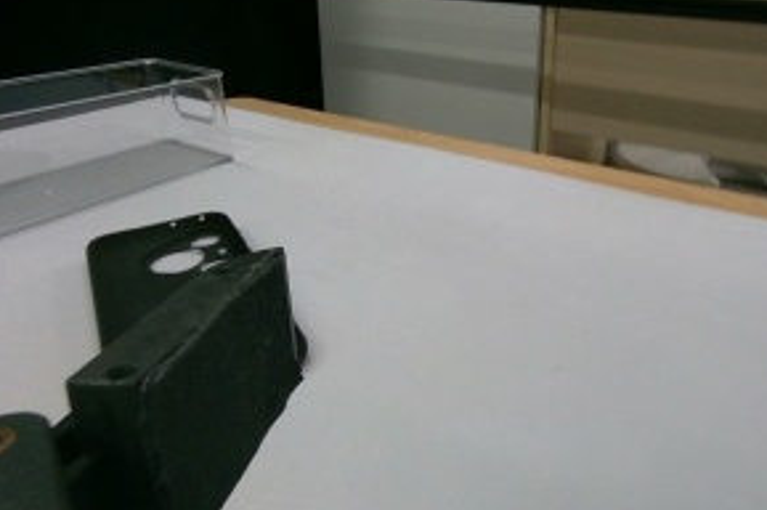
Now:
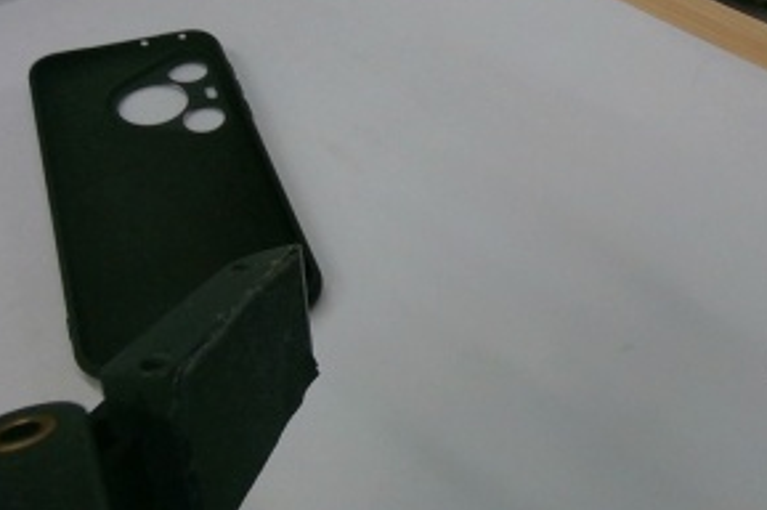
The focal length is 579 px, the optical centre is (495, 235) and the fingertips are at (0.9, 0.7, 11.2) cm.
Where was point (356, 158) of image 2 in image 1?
[337, 277]
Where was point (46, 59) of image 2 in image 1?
[100, 238]
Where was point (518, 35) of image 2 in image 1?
[470, 199]
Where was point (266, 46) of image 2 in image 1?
[265, 221]
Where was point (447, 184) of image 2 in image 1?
[412, 286]
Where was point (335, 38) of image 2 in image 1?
[319, 212]
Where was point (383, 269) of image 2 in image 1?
[360, 338]
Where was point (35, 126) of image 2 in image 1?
[89, 279]
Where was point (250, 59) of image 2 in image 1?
[251, 230]
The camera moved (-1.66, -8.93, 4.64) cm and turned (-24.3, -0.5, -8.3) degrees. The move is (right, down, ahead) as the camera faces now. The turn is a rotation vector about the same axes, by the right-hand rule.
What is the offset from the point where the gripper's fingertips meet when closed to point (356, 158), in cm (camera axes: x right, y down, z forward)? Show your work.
In image 1: (337, 277)
Lens distortion: small
Without the rotation = (337, 277) rotated by (24.3, 0.5, 8.3) degrees = (346, -2)
Parallax in y = -2 − 158 = -160 px
Pixels from centre = -2 − 235 = -237 px
Depth = (focal length × move down − pixels from centre × move ahead) ÷ parallax = (579 × (-8.93) − (-237) × 4.64) ÷ (-160) = (-5170.47 − (-1099.68)) ÷ (-160) = -4070.79 ÷ (-160) = 25.4 cm
Right of the camera = (x − centre x) × depth ÷ focal length = (356 − 495) × 25.4 ÷ 579 = -6.1 cm
Down from the camera = (y − centre y) × depth ÷ focal length = (158 − 235) × 25.4 ÷ 579 = -3.4 cm
From the fingertips = (right, down, depth) − fingertips = (-6.1, -3.4, 25.4) − (0.9, 0.7, 11.2) = (-7.0, -4.1, 14.2) cm
Between the fingers? no
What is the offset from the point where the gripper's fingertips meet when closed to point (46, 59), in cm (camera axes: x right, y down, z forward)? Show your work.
In image 1: (100, 238)
Lens distortion: small
Without the rotation = (100, 238) rotated by (24.3, 0.5, 8.3) degrees = (85, -88)
Parallax in y = -88 − 59 = -147 px
Pixels from centre = -88 − 235 = -323 px
Depth = (focal length × move down − pixels from centre × move ahead) ÷ parallax = (579 × (-8.93) − (-323) × 4.64) ÷ (-147) = (-5170.47 − (-1498.72)) ÷ (-147) = -3671.75 ÷ (-147) = 25.0 cm
Right of the camera ≈ -19.6 cm
Down from the camera ≈ -7.7 cm
From the fingertips = (right, down, depth) − fingertips = (-19.6, -7.7, 25.0) − (0.9, 0.7, 11.2) = (-20.5, -8.4, 13.8) cm
Between the fingers? no
